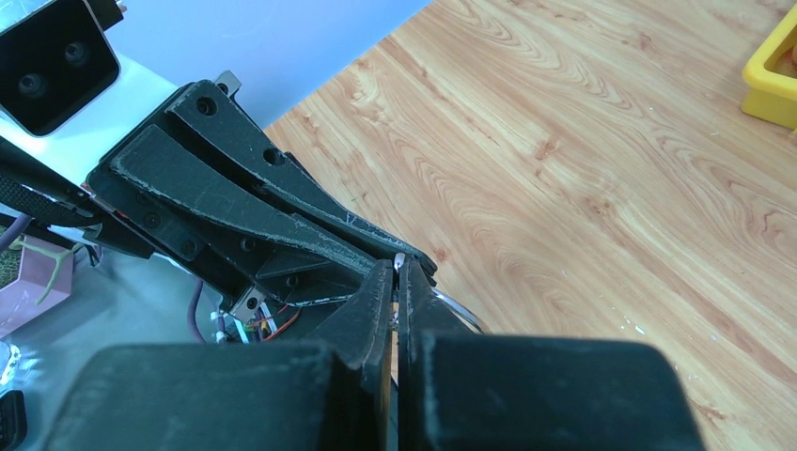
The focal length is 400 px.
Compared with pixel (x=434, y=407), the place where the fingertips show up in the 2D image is higher.
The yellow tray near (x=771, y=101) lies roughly 43.5 cm from the fingertips.
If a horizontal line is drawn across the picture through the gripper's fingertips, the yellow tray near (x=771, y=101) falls above it.
